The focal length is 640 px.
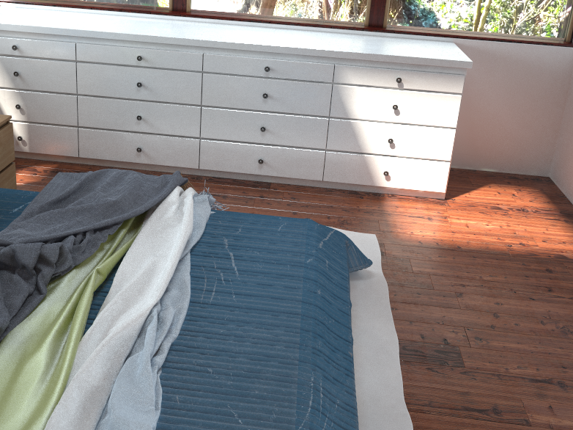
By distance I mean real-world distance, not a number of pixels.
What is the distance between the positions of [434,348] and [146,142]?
215cm

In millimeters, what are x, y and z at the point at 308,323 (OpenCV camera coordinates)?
(72, 366, 2271)

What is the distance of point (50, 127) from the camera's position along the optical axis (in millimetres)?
3934

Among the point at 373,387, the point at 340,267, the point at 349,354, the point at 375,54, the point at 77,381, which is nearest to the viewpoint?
the point at 77,381

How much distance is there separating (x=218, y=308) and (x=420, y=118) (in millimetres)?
2013

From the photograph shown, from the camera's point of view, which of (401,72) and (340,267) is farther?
(401,72)

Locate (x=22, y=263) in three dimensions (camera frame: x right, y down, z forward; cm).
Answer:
(-88, 16, 213)

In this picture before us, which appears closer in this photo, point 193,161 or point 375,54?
point 375,54

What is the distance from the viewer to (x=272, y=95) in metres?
3.76

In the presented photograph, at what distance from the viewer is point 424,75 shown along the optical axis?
3.67 m

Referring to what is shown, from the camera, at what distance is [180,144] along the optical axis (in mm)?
3938

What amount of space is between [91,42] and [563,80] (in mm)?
3045

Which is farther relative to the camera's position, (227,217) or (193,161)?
(193,161)

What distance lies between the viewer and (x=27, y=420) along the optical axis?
1.66 meters

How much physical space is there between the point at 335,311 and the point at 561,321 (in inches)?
45.4

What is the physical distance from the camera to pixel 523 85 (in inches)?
167

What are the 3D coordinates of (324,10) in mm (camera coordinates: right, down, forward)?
(260, -1380, 4213)

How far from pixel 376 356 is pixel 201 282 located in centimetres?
75

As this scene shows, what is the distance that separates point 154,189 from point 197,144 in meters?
1.14

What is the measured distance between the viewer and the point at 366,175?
156 inches

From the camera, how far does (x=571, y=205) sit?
4111 millimetres

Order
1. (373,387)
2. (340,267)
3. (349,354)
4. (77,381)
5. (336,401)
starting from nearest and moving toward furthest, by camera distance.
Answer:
(77,381) < (336,401) < (349,354) < (373,387) < (340,267)

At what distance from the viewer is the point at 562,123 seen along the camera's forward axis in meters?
4.34
